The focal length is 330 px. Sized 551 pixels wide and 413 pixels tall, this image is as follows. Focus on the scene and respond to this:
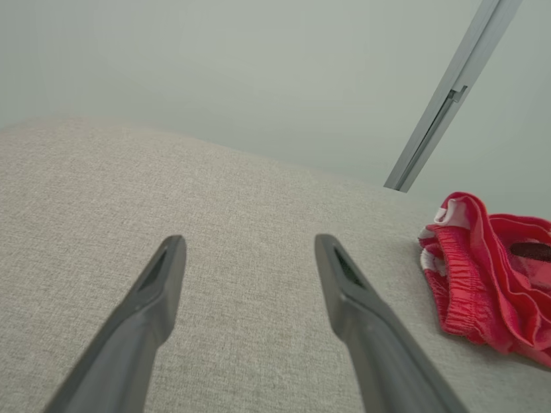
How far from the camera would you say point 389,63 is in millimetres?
653

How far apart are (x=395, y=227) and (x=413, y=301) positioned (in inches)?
4.38

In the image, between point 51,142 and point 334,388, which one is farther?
point 51,142

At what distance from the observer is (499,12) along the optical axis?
61.2 cm

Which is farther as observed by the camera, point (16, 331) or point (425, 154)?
point (425, 154)

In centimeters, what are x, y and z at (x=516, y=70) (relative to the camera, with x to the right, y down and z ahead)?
(48.4, -27.4, 66.2)

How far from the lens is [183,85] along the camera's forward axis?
66.9 centimetres

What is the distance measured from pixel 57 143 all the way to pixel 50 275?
0.209 meters

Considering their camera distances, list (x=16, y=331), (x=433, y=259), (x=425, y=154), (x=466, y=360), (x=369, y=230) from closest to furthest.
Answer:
(x=16, y=331) → (x=466, y=360) → (x=433, y=259) → (x=369, y=230) → (x=425, y=154)

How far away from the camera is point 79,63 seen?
64.0 centimetres

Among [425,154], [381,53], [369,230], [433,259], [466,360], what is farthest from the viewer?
[425,154]

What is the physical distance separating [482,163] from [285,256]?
70.1cm

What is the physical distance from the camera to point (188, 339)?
0.637ft

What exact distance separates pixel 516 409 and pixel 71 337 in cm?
28.3

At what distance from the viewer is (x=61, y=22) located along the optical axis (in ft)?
1.948

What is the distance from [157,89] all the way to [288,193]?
461 millimetres

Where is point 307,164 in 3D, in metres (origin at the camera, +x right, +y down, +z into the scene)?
(0.074, -0.097, 0.768)

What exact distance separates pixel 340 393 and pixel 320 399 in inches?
0.53

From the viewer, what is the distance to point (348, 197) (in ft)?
1.327

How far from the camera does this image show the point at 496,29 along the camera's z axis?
62.6 centimetres

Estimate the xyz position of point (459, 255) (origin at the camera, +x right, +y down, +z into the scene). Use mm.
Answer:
(146, 39, 267)

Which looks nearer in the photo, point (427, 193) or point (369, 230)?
point (369, 230)

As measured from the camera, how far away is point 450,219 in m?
0.290
